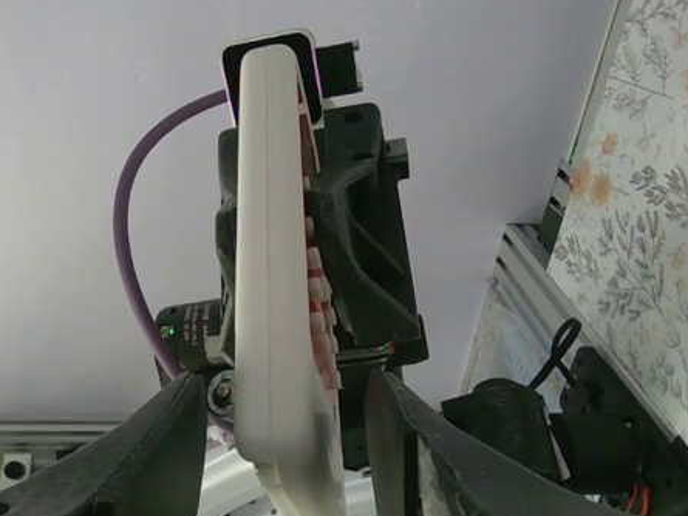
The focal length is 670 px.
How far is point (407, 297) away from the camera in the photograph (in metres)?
0.23

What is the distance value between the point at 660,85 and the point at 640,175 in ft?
0.22

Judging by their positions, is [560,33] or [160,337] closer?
[160,337]

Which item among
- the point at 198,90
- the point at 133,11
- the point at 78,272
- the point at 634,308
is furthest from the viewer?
the point at 78,272

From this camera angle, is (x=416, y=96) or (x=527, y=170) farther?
(x=527, y=170)

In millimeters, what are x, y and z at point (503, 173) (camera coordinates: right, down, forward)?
(170, -89, 743)

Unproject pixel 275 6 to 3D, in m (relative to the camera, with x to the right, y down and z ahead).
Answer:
(-0.063, -0.228, 0.619)

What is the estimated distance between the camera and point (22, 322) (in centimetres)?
74.4

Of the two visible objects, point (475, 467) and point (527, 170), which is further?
point (527, 170)

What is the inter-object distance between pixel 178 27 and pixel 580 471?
50.4 cm

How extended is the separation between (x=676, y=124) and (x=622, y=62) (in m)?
0.10

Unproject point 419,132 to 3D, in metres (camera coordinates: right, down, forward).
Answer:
(0.076, -0.128, 0.704)

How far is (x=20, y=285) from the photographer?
2.359 feet

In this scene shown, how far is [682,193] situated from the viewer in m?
0.49

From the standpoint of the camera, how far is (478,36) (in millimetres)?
663

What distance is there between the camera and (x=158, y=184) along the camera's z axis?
68.7cm

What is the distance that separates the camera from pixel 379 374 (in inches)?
5.36

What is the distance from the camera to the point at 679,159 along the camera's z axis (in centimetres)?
50.1

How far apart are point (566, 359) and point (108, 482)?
0.60 metres

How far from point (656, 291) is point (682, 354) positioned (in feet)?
0.18

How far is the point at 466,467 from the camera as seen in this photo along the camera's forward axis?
0.09 metres

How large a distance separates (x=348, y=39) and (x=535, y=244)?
29.2 cm

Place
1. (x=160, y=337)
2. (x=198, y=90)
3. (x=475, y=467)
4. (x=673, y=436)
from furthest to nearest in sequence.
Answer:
(x=198, y=90), (x=673, y=436), (x=160, y=337), (x=475, y=467)
